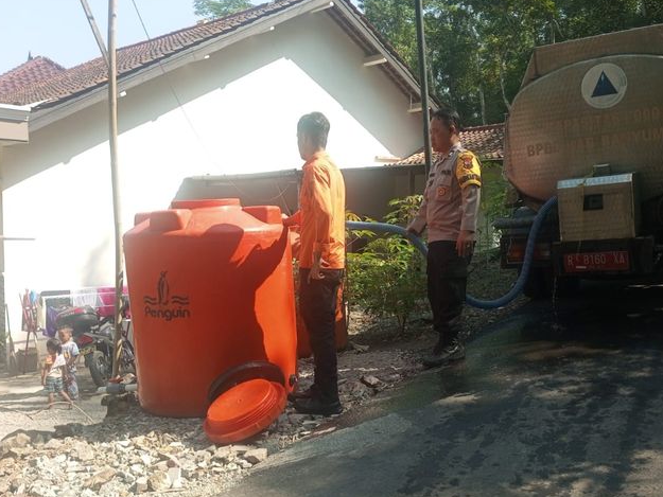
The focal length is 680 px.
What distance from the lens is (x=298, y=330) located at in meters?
6.50

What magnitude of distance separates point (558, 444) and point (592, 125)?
11.8ft

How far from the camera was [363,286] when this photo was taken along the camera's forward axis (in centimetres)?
708

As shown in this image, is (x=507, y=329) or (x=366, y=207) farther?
(x=366, y=207)

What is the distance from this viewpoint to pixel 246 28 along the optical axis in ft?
38.9

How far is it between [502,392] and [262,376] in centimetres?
157

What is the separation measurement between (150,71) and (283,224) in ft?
21.4

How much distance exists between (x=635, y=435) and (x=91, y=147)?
866 cm

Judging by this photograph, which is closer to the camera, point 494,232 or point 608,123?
point 608,123

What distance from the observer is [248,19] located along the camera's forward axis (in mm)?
11973

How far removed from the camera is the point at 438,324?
524 cm

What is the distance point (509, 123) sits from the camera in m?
6.68

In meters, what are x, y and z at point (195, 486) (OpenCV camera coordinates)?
(-0.73, 1.29, 3.68)

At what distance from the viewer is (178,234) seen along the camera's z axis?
14.7 ft

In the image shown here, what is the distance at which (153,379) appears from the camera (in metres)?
4.64

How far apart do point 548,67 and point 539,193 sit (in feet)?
4.04

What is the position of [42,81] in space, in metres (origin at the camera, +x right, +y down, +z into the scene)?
(-6.19, -3.60, 14.81)

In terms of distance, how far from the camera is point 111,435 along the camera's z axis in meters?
4.48

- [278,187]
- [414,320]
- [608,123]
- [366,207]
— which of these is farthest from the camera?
[366,207]

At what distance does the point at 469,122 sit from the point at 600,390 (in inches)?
1244

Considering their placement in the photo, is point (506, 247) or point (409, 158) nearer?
point (506, 247)

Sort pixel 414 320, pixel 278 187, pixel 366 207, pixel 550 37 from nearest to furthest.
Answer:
pixel 414 320 → pixel 278 187 → pixel 366 207 → pixel 550 37

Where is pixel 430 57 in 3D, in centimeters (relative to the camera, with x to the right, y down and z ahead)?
(430, -831, 2946)
